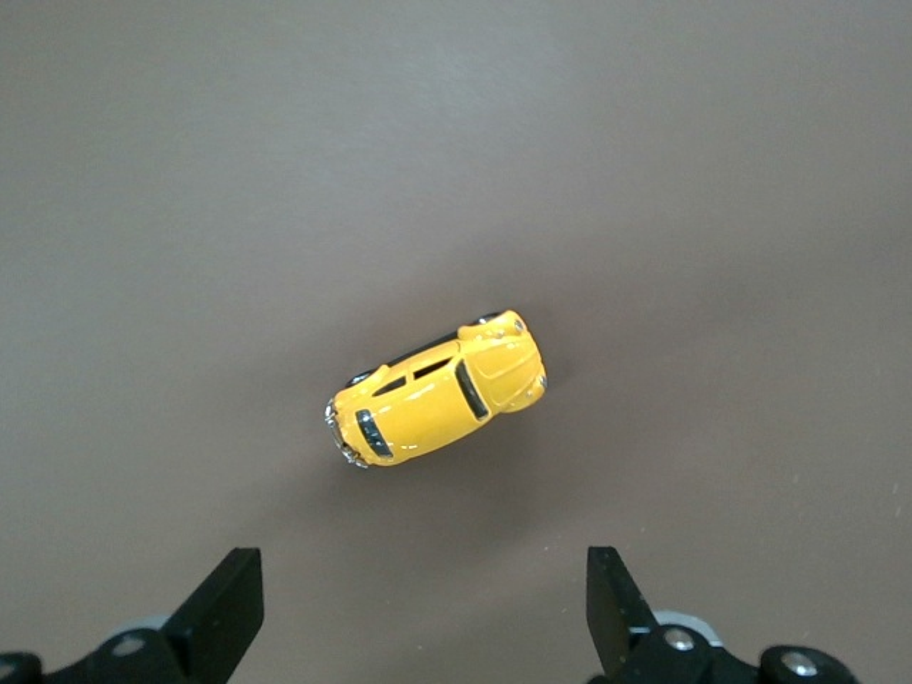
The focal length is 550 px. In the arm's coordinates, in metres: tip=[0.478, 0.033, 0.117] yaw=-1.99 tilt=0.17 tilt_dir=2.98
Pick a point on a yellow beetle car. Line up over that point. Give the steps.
Yellow beetle car: pixel (403, 409)
Spot straight below the gripper: (428, 433)
Gap right in the image ≈ -0.012 m
Gap up in the image ≈ 0.011 m
Image right, in the arm's axes = (cos(yaw), sin(yaw)) = (cos(-1.99), sin(-1.99)) = (-0.407, -0.913)
Image up, in the arm's axes = (-sin(yaw), cos(yaw)) = (0.913, -0.407)
Move = gap right × image right + gap up × image up = -0.012 × (-0.407, -0.913) + 0.011 × (0.913, -0.407) = (0.015, 0.006) m
Goal = tip + move = (0.478, 0.033) + (0.015, 0.006) = (0.493, 0.039) m
Length of the move = √(0.015² + 0.006²) = 0.016 m
Lined up before moving (within 0.02 m)? 0.016 < 0.02, so yes
